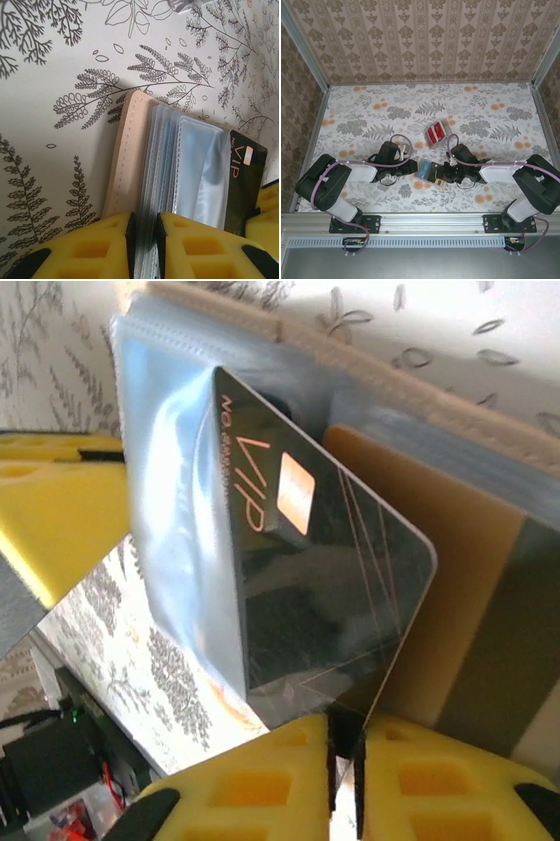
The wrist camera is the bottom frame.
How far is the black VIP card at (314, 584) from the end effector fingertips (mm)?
34 mm
